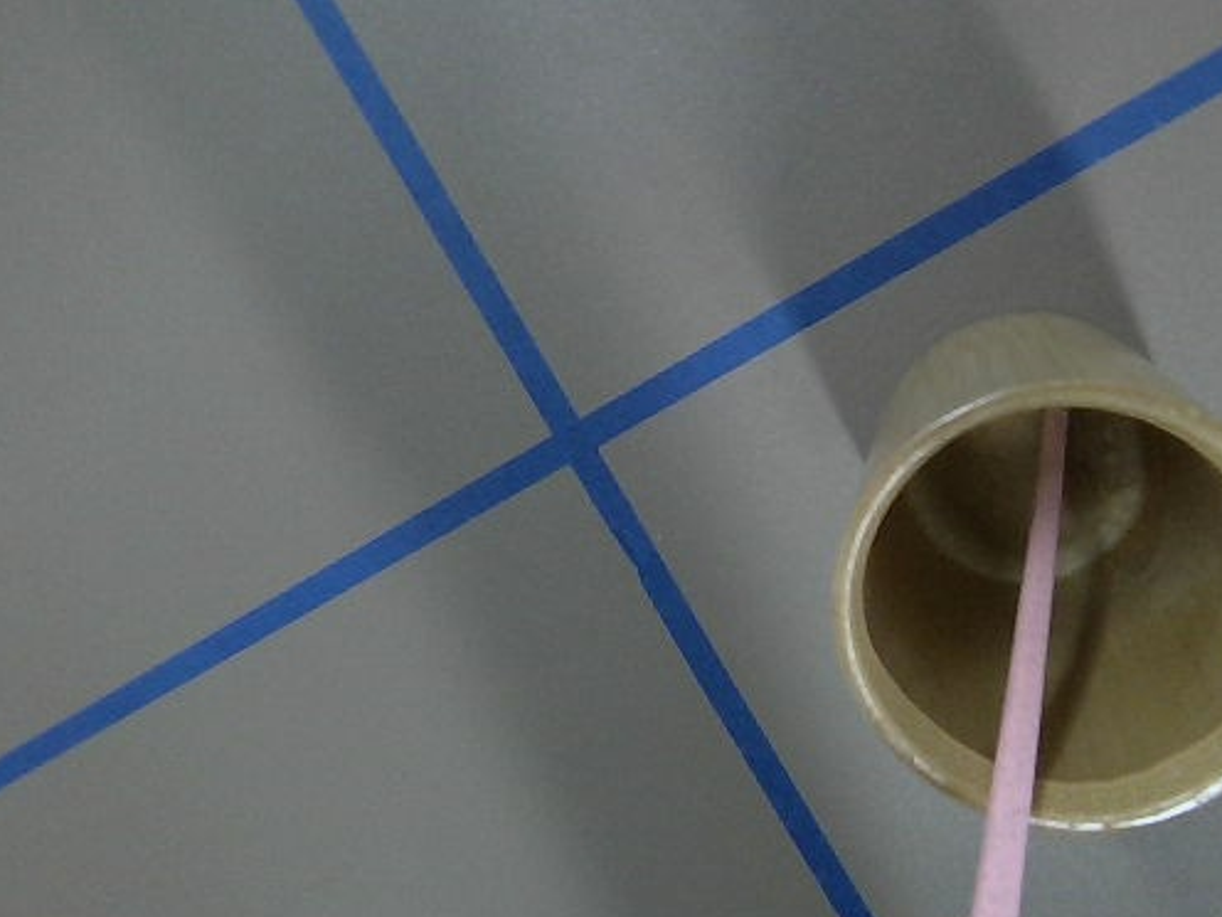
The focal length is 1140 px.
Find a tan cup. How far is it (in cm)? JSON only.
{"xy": [1186, 600], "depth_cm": 24.3}
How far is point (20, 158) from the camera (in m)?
0.354
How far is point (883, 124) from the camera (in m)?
0.304
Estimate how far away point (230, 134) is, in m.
0.339
